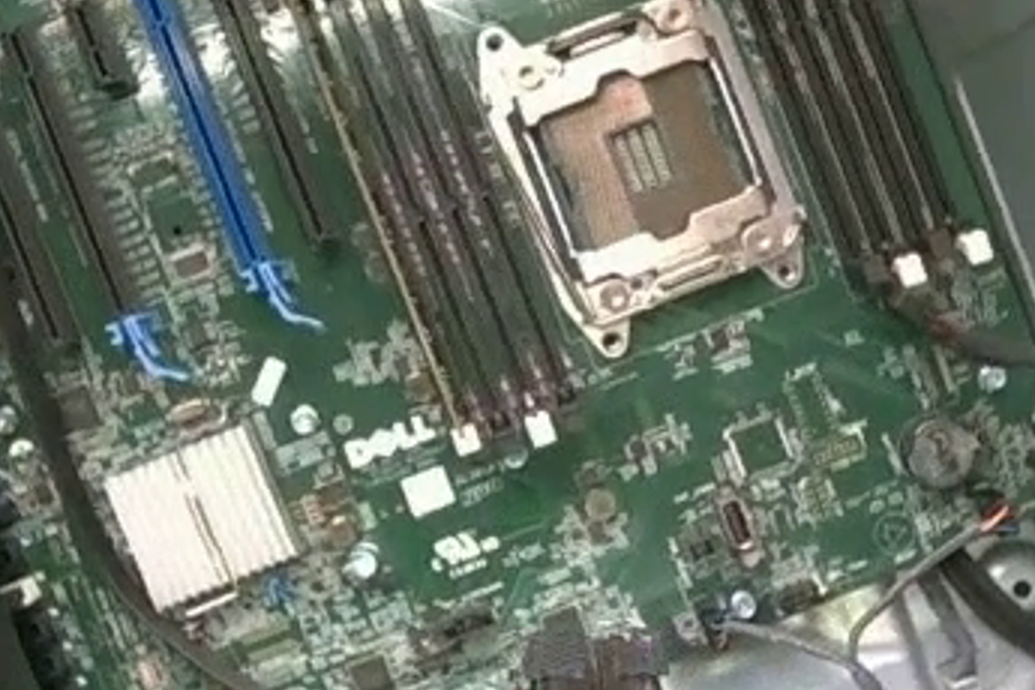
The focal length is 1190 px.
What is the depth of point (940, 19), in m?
0.341
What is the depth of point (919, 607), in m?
0.373
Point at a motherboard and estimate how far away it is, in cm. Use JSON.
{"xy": [448, 145], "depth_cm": 34.9}
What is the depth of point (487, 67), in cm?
34.8
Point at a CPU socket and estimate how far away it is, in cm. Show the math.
Pixel: (634, 130)
Edges: (591, 26), (694, 288)
Apparent size = sqrt((694 - 591)^2 + (288 - 26)^2) = 282 px
Actual size ≈ 8.3 cm
Depth = focal length * actual size / apparent size = 1190 * 8.3 / 282 = 35.0 cm
